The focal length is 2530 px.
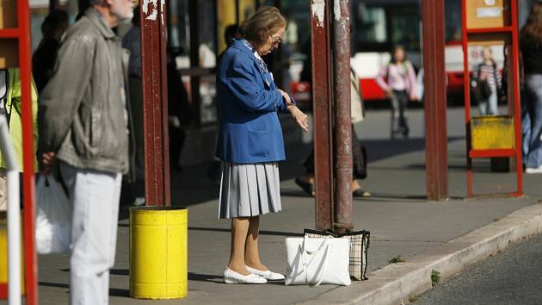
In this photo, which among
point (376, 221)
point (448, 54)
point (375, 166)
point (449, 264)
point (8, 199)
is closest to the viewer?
point (8, 199)

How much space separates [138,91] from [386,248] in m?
10.1

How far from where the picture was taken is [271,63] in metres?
38.1

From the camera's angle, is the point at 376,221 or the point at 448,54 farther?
the point at 448,54

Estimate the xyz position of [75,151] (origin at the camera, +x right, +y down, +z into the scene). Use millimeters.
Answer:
(-925, -6, 11972)

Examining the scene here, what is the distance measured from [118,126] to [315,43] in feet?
27.3

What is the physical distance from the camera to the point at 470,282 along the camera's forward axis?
17.5 m

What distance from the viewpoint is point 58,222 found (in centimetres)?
1230

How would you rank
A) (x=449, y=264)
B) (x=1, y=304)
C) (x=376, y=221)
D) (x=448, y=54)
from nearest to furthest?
(x=1, y=304), (x=449, y=264), (x=376, y=221), (x=448, y=54)

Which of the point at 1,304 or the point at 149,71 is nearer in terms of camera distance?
the point at 1,304

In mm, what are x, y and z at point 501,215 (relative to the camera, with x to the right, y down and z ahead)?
(2059, 566, 22651)

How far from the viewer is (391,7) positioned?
247ft

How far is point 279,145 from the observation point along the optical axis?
16.3 m

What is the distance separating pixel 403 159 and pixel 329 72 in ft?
52.6

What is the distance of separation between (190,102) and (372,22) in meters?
39.7

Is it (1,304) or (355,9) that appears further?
(355,9)

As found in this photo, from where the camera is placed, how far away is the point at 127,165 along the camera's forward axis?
1231cm

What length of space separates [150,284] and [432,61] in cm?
1095

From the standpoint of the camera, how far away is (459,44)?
72.3 m

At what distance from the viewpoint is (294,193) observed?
28.2m

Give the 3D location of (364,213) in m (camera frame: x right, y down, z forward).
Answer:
(0.88, 0.57, 23.88)

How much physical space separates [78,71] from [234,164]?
14.3 ft

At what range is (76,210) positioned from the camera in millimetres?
12134
